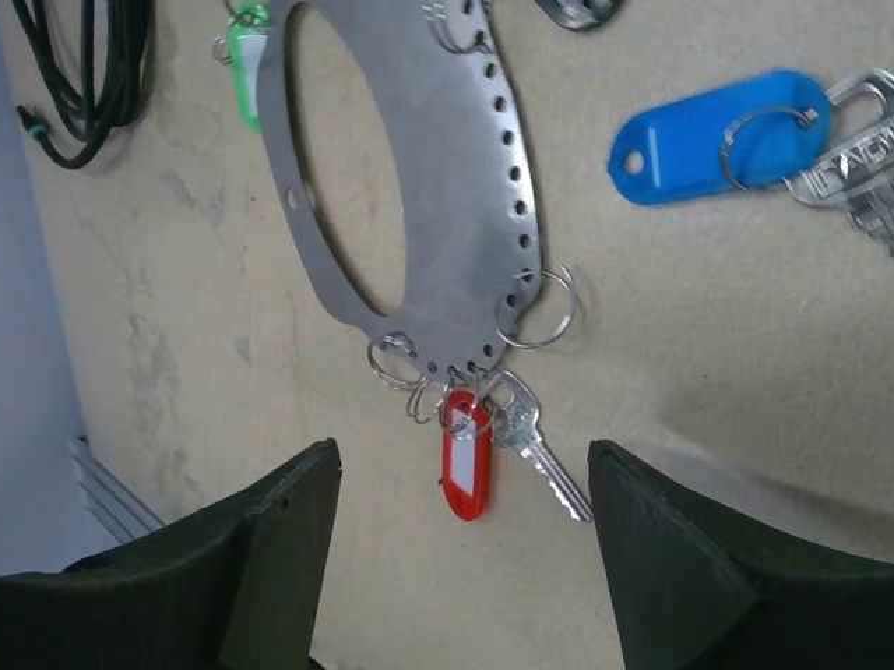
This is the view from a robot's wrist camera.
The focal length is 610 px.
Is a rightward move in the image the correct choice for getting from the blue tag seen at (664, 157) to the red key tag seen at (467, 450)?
no
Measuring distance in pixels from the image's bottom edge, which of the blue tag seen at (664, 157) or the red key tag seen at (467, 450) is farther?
the blue tag
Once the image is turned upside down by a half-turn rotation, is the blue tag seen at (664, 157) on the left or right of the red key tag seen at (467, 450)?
left
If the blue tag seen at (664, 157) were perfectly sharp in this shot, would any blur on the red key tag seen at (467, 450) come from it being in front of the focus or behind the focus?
behind the focus
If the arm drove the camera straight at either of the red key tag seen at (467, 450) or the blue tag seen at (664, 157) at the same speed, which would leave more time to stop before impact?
the red key tag
